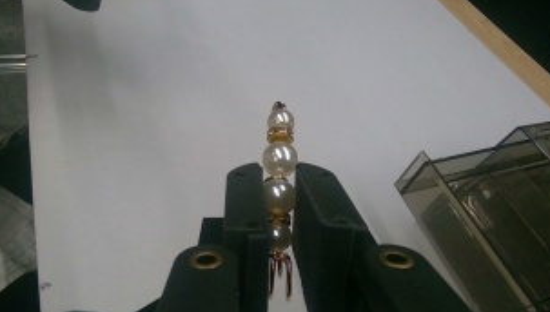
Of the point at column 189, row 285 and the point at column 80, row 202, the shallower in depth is the point at column 189, row 285.
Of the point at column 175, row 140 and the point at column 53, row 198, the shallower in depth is the point at column 53, row 198.
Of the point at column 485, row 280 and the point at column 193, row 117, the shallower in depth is the point at column 485, row 280.
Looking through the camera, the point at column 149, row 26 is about 369 mm away.
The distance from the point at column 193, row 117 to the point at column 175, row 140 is 29 mm.
